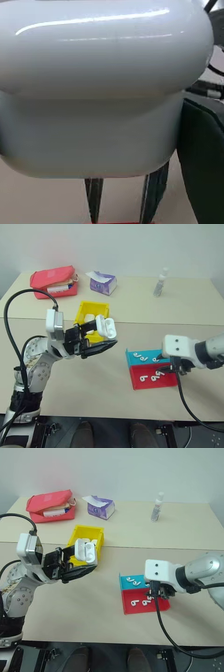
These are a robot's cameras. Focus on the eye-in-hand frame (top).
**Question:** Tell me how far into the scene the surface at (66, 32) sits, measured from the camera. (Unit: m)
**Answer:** ~0.071 m

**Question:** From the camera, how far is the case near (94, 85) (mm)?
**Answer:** ~75 mm

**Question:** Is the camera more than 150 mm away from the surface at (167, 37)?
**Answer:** no

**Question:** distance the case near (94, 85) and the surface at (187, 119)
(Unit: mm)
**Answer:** ~31 mm

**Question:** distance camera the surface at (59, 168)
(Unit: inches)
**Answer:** ~3.7 in

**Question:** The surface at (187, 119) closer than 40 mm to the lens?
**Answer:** no

